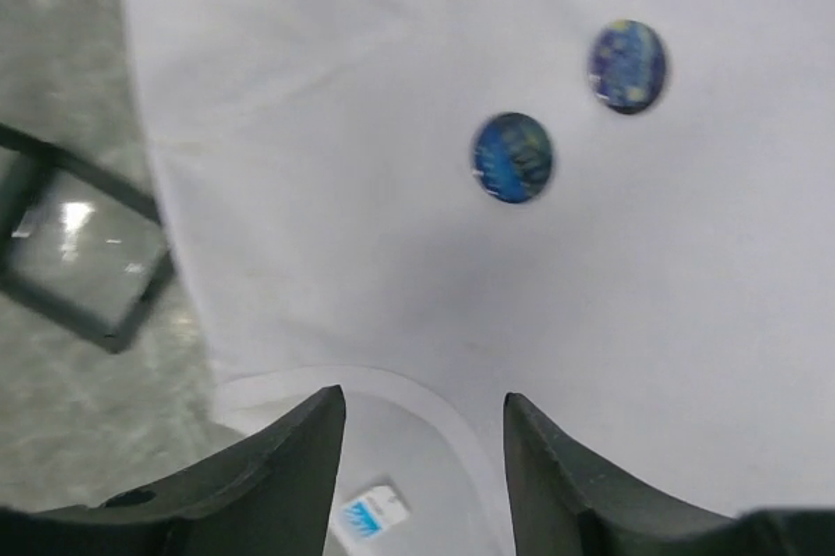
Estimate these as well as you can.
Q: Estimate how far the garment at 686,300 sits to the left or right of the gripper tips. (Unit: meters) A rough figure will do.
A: It comes to 0.13 meters right.
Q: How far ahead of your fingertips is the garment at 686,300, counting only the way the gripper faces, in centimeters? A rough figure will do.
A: Roughly 12 centimeters ahead of the tips.
